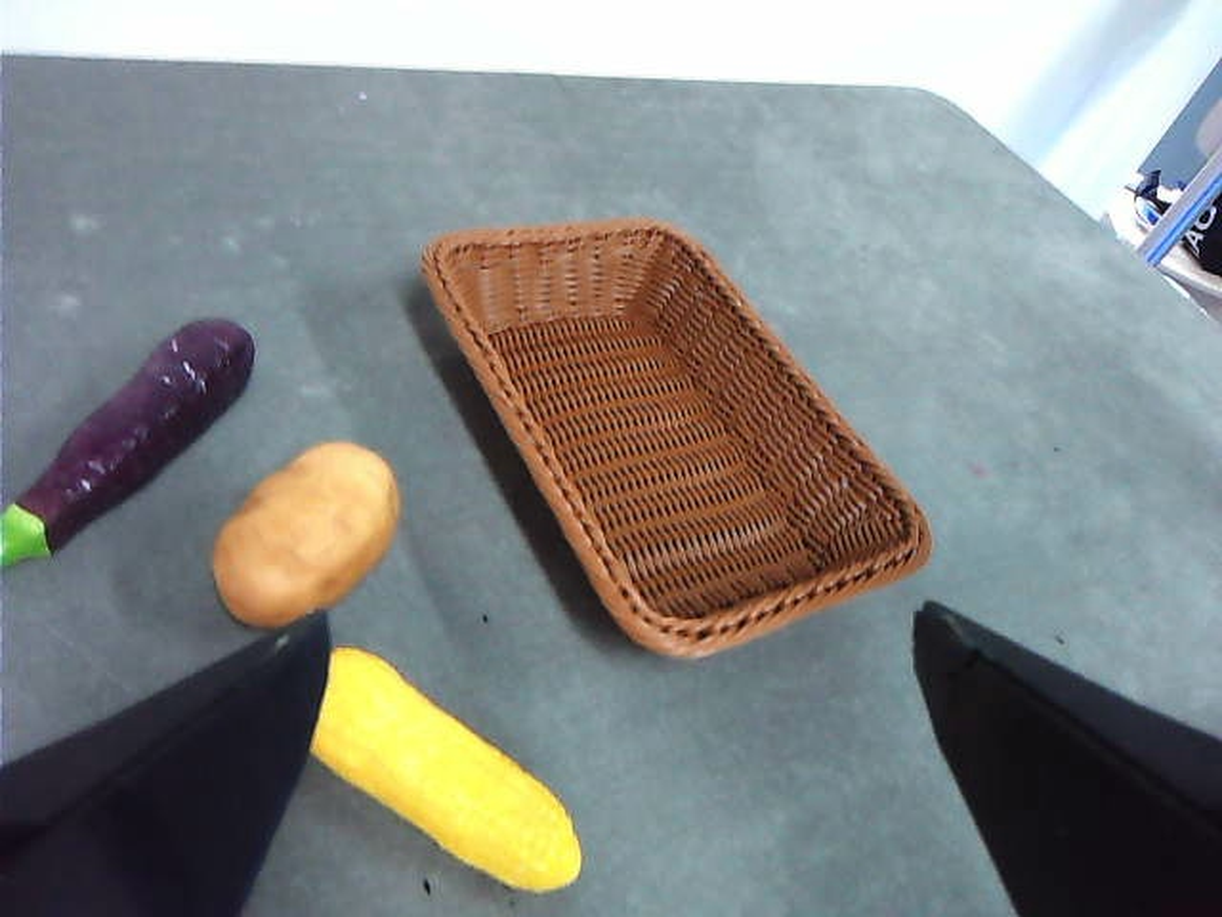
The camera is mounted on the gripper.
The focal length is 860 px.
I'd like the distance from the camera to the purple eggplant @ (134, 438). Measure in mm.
Roughly 401 millimetres from the viewpoint.
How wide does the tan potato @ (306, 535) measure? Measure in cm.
Approximately 6.0 centimetres.
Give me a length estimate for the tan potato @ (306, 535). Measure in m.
0.091 metres.
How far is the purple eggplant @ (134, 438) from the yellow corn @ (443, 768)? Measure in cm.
My estimate is 21.4 centimetres.
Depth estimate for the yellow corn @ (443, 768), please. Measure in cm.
The depth is 33.1 centimetres.
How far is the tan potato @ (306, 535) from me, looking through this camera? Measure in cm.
Its depth is about 36.4 centimetres.
